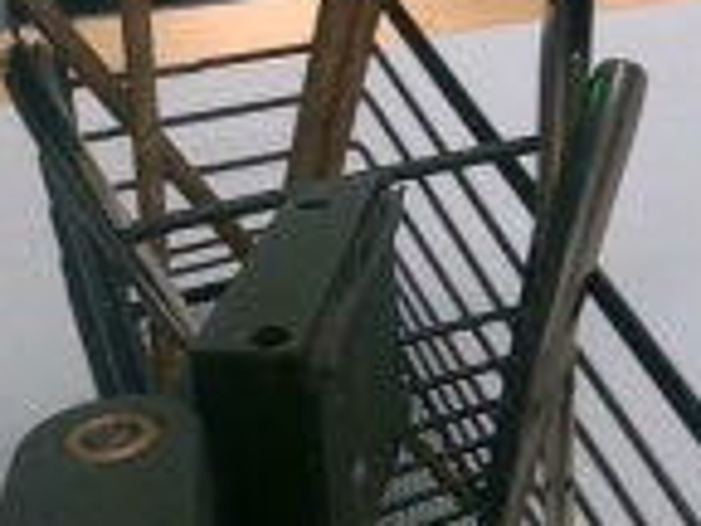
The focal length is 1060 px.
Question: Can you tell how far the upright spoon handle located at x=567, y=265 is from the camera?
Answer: Somewhere near 17.5 centimetres.

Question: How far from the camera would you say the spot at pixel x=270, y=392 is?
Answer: Approximately 7.9 centimetres.

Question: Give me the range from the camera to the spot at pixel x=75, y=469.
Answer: Looks like 7.4 centimetres.

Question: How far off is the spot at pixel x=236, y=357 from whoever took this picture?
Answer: Depth: 7.9 centimetres.

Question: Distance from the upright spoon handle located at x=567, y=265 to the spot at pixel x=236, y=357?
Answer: Looks like 10.5 centimetres.

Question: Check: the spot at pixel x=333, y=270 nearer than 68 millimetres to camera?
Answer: no

